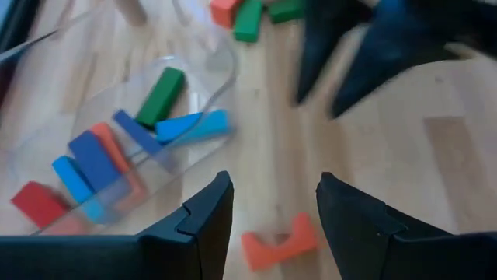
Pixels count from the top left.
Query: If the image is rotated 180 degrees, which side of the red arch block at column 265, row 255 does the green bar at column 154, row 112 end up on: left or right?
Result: Right.
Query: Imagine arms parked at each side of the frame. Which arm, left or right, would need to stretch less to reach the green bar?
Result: Left.
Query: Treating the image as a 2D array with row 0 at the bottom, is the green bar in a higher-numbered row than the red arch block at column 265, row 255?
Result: Yes.
